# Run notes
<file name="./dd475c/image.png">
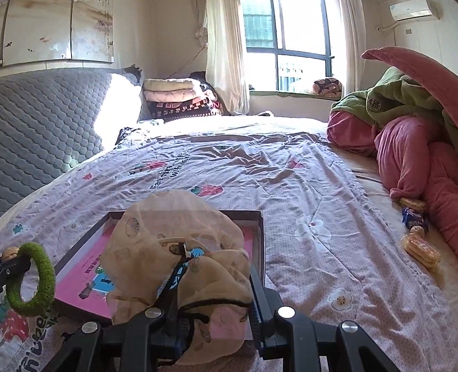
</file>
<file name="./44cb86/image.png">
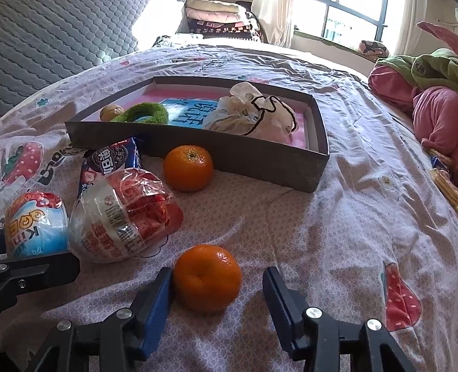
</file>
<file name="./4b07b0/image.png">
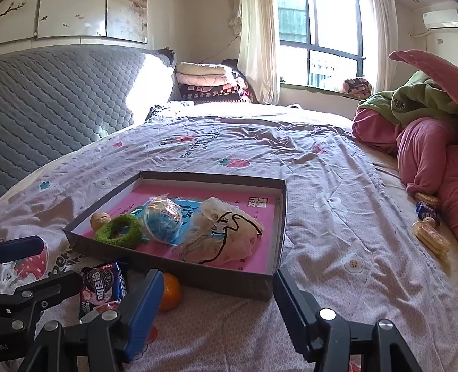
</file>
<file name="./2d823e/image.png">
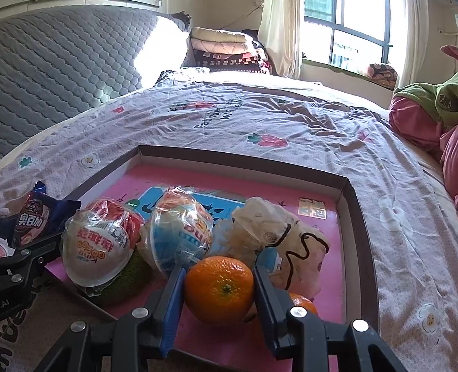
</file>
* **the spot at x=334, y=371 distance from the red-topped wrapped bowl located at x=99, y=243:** 17 centimetres
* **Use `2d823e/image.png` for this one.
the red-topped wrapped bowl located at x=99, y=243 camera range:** 11 centimetres
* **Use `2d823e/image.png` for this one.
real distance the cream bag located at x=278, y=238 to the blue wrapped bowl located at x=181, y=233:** 6 centimetres
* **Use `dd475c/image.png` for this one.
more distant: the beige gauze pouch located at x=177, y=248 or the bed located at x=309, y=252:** the bed
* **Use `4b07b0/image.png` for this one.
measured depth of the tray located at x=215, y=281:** 19 centimetres
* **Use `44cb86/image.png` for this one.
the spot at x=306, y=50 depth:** 220 centimetres
